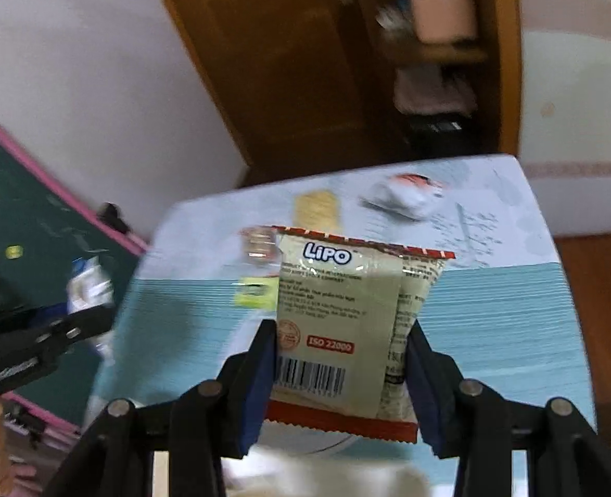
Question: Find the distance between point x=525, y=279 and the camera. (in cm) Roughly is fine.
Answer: 29

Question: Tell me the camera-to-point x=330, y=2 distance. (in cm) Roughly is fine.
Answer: 102

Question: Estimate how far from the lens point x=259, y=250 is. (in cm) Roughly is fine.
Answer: 42

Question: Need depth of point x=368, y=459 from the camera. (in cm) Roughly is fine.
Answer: 24

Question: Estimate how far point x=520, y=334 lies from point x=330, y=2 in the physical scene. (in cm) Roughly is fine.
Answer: 134

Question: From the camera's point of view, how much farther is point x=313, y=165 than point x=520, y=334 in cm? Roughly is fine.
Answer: 144

